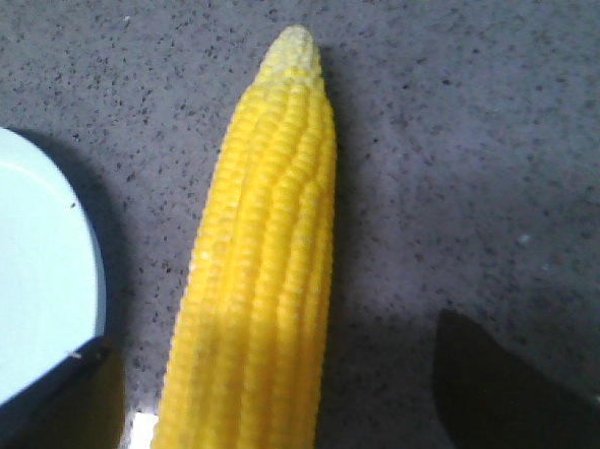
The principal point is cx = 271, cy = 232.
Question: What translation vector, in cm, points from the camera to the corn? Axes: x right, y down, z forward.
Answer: [-0.9, 4.7, 14.6]

